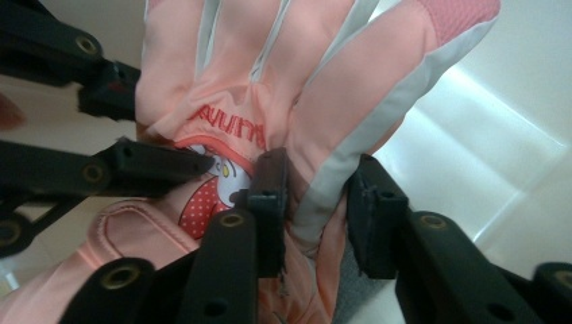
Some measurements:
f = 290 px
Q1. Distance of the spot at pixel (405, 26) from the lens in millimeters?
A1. About 71 mm from the camera.

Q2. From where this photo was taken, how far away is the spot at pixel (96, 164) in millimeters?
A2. Its depth is about 80 mm.

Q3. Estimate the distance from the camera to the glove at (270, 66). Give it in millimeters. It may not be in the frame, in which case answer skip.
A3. 93 mm from the camera.

